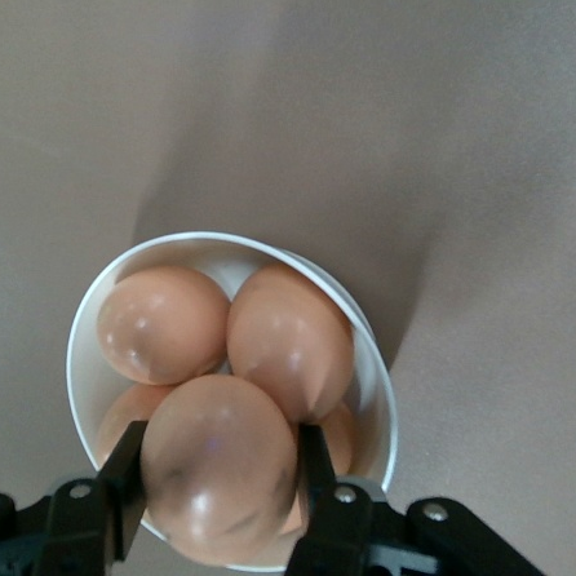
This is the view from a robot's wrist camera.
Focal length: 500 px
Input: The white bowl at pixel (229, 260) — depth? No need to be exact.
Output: The depth is 168 mm.
